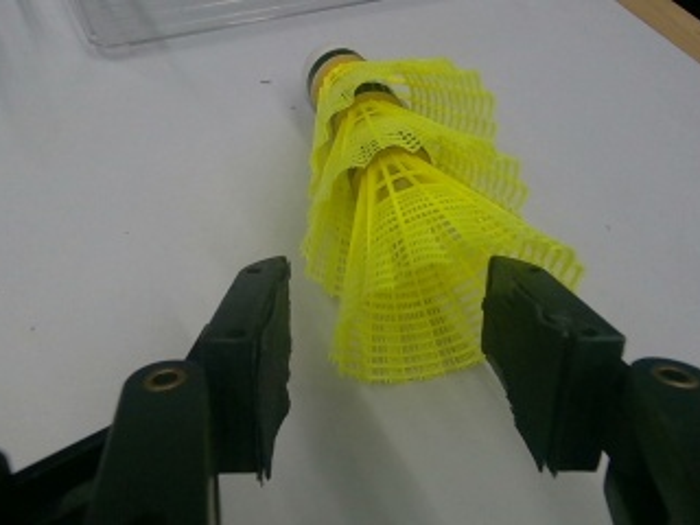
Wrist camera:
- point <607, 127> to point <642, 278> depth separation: 4.7cm.
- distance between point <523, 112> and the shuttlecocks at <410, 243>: 15.2cm.
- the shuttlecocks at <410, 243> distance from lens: 10.7cm.
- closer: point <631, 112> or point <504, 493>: Point <504, 493>.
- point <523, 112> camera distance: 22.5cm.
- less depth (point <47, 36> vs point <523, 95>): Point <47, 36>.
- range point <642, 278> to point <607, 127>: 8.6cm.
